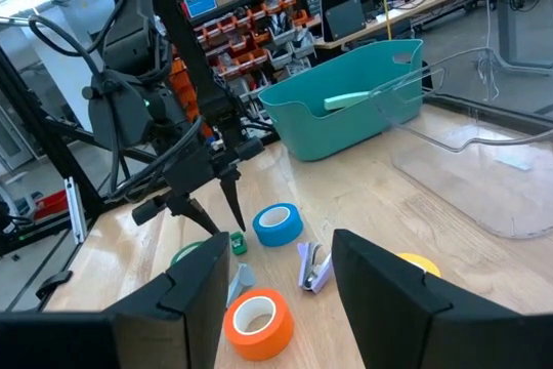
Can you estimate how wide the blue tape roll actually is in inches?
2.4in
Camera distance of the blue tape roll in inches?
16.4in
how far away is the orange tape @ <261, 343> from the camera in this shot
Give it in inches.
11.1in
